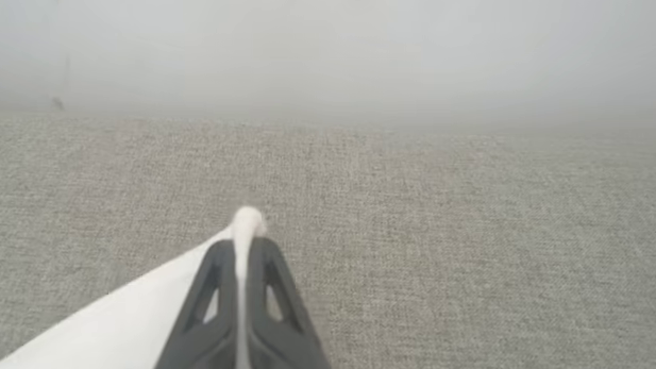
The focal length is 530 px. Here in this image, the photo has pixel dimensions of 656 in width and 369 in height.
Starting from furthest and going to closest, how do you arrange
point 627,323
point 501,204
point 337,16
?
point 337,16, point 501,204, point 627,323

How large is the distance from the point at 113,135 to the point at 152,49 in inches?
6.21

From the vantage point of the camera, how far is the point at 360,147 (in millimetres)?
214

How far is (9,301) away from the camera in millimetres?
144

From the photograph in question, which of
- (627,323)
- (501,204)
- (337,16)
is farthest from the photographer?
(337,16)

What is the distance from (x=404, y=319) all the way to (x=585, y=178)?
10.2 cm

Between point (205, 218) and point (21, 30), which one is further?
point (21, 30)

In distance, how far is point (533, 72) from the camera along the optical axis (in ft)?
1.186

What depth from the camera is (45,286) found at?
149 mm

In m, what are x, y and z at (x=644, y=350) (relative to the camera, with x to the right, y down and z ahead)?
(0.089, 0.047, 0.152)

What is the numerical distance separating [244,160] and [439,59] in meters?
0.197

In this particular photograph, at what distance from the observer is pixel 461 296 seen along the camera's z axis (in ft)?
0.526

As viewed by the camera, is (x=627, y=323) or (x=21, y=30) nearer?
(x=627, y=323)

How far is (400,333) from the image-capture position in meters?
0.149

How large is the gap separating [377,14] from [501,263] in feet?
0.688

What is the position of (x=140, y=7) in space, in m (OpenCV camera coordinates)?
(-0.118, -0.111, 0.331)

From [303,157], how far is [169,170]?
0.169 ft

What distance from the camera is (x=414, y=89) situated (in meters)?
0.370

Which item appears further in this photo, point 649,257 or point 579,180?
point 579,180

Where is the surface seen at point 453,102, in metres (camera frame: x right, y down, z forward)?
(0.084, -0.055, 0.377)

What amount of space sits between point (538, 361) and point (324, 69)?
253mm

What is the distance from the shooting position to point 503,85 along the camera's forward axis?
0.367 metres

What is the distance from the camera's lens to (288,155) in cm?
20.6
